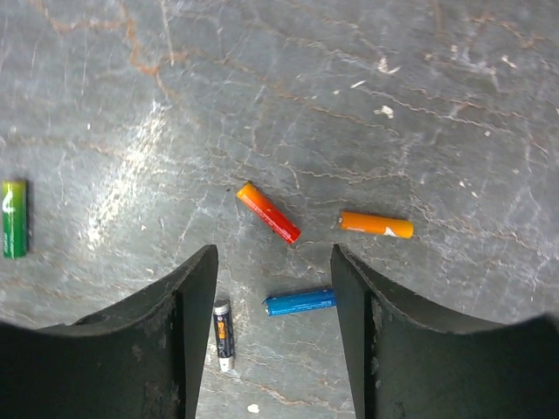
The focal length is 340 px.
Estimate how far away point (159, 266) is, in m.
0.201
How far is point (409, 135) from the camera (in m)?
0.199
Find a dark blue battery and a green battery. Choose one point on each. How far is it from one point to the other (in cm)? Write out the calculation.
Dark blue battery: pixel (295, 303), depth ≈ 20.1 cm
Green battery: pixel (14, 191), depth ≈ 18.1 cm
Difference across the image ≈ 16.5 cm
Depth difference = 20.1 − 18.1 = 2.0 cm
Distance = √(difference across the image² + depth difference²) = √(16.5² + 2.0²) = 16.6 cm
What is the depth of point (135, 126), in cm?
18.8
